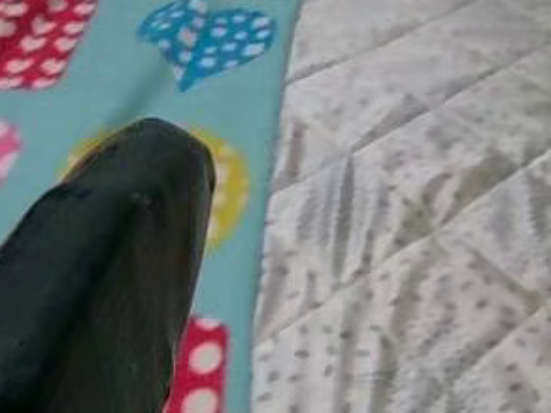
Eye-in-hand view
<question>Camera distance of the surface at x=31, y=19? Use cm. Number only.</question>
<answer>69.0</answer>
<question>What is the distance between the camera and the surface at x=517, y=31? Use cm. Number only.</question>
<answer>71.8</answer>
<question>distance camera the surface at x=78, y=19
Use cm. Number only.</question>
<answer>69.5</answer>
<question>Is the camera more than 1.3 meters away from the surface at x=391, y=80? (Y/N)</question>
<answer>N</answer>
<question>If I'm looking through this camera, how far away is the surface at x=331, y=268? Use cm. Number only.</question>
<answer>51.9</answer>
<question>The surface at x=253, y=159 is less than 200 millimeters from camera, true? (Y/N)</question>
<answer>N</answer>
